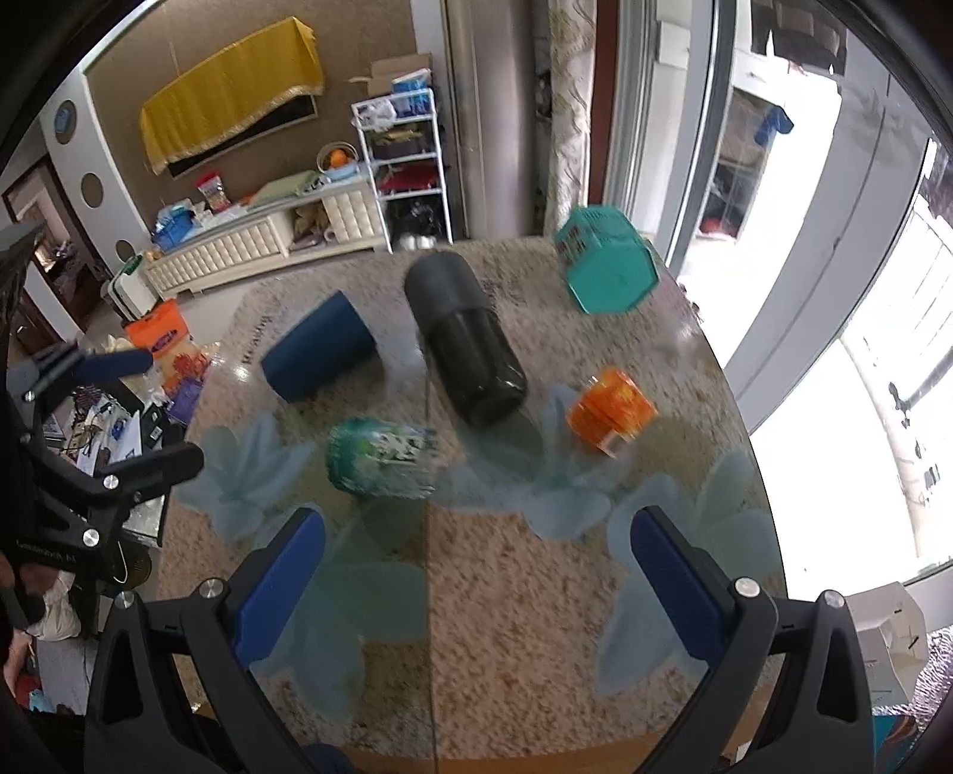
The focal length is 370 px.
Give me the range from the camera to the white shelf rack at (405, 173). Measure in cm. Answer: 147.8 centimetres
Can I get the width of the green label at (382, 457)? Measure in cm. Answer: 5.8 centimetres
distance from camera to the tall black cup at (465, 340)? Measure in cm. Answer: 30.0 centimetres
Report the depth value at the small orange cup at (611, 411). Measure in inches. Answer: 10.4 inches
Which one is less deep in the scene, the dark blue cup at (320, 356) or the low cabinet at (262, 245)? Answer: the dark blue cup
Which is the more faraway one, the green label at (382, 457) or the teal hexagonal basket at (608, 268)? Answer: the teal hexagonal basket
